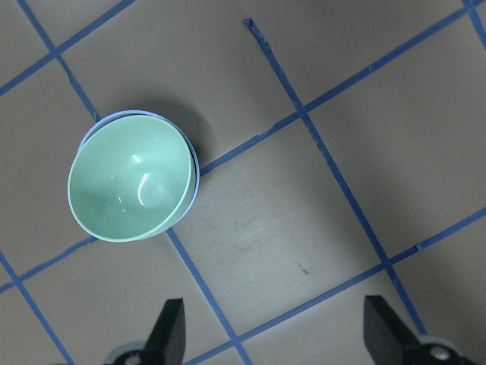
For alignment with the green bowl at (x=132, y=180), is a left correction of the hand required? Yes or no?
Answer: Yes
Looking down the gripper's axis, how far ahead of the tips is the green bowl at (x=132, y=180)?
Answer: Approximately 31.9 centimeters
